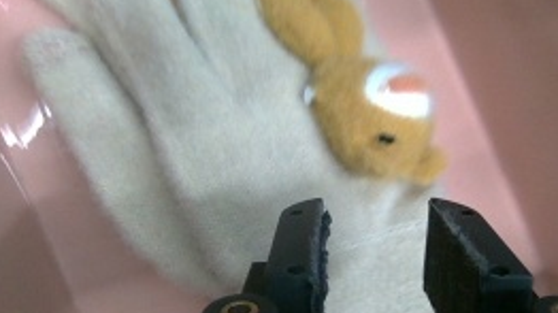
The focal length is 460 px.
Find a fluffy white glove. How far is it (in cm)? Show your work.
Location: (184, 118)
Edge pixels: (129, 242), (304, 106)
Span in the image = sqrt((304 - 129)^2 + (242 - 106)^2) = 222 px
Real span: about 6.4 cm
Depth = focal length * real span / span in the image = 460 * 6.4 / 222 = 13.3 cm
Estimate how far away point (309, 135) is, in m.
0.13
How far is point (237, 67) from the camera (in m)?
0.14
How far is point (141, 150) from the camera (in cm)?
13.5
